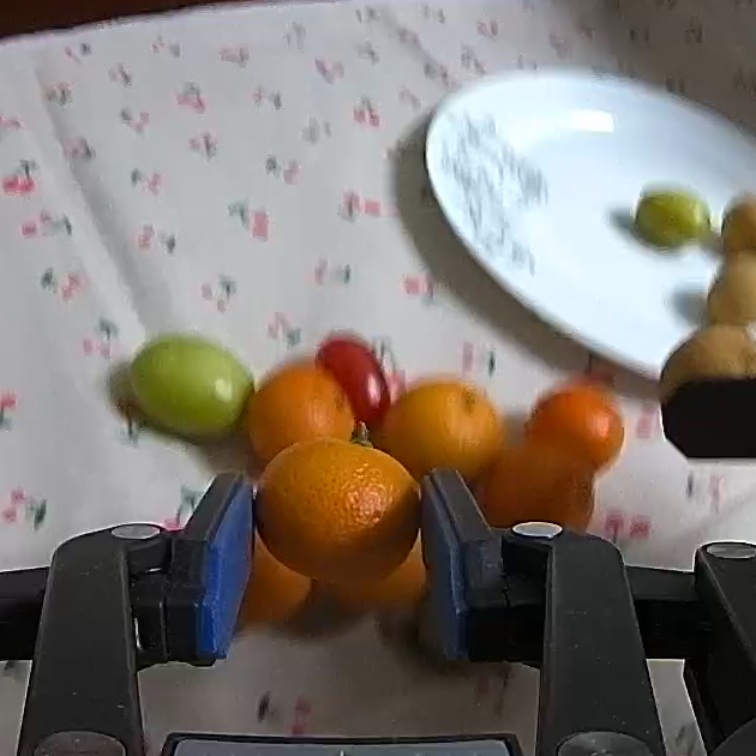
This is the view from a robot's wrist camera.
Prompt: Would the orange mandarin near (339, 509) lead if the cherry tomato near (358, 376) and the orange mandarin near (339, 509) got reeled in toward the camera together?
Response: Yes

Prompt: If the cherry tomato near (358, 376) got shoved toward the green fruit near (189, 382), would it move to the right from the camera's view?
Response: No

Prompt: If the hand sits mid-frame, which side of it, left or right, has more room to spare because of the green fruit near (189, 382)?
Response: Right

